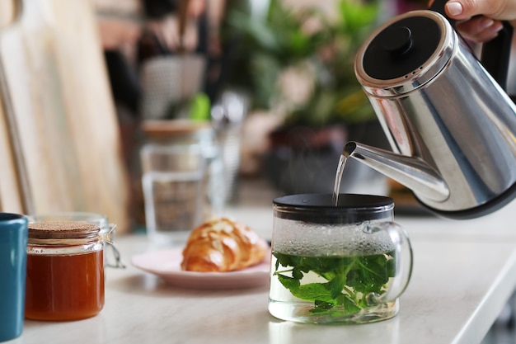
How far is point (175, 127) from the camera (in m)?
1.628
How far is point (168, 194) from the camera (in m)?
1.631
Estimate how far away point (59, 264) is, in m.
1.057
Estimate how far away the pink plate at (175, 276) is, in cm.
120.7
